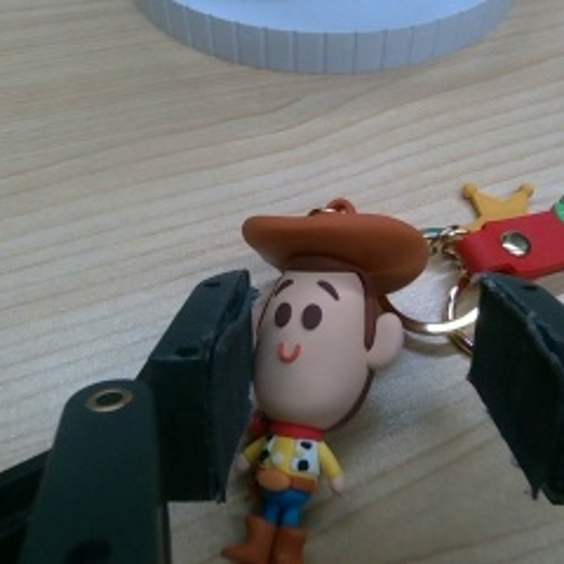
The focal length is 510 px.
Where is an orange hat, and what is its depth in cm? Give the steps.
Location: (372, 240)
Edge pixels: (247, 219), (425, 261)
Apparent size = sqrt((425 - 247)**2 + (261 - 219)**2) = 183 px
Physical size ~ 3.3 cm
Distance from the camera = focal length * physical size / apparent size = 510 * 3.3 / 183 = 9.2 cm
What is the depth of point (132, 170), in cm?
15.3
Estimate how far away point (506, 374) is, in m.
0.085
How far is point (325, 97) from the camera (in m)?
0.172
